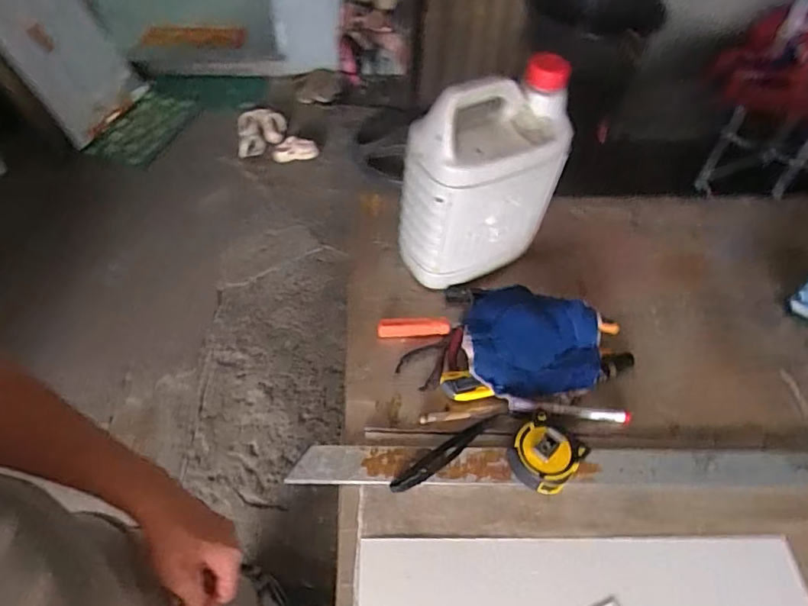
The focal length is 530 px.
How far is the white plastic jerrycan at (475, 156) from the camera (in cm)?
63.7
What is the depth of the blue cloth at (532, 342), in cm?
62.9
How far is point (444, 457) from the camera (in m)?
0.56
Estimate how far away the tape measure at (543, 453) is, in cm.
54.1
